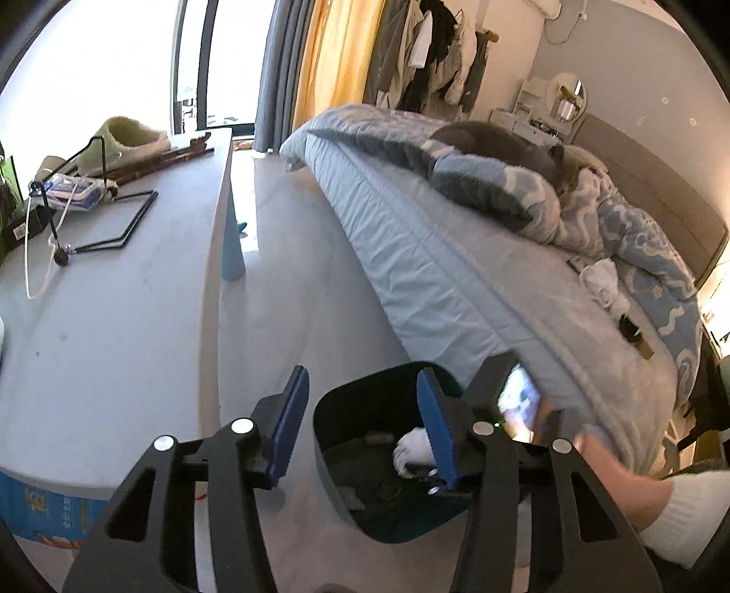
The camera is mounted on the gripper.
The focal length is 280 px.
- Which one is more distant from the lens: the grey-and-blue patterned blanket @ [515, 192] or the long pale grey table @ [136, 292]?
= grey-and-blue patterned blanket
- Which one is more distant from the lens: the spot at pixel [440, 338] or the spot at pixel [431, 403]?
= spot at pixel [440, 338]
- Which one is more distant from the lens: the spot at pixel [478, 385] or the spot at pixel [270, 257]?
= spot at pixel [270, 257]
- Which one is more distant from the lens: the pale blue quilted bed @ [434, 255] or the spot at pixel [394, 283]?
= spot at pixel [394, 283]
